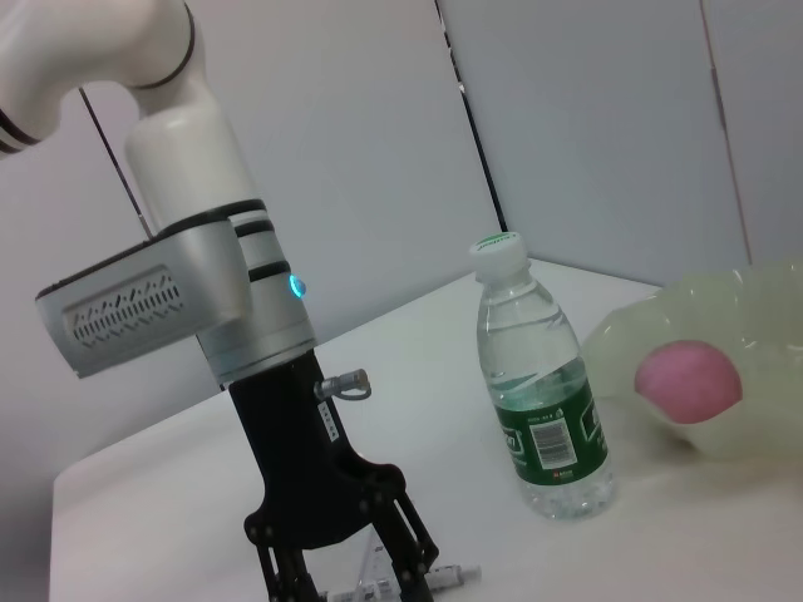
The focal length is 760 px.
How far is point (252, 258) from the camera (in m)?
0.363
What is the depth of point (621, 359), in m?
0.570
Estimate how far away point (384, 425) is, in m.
0.675
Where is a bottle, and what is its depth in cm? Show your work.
Position in the image: (543, 396)
Endpoints: (489, 237), (583, 516)
Size in pixels = sqrt((583 - 489)^2 + (516 - 237)^2) = 294 px
Actual size ≈ 18.5 cm
Depth = focal length * actual size / size in pixels = 760 * 18.5 / 294 = 47.8 cm
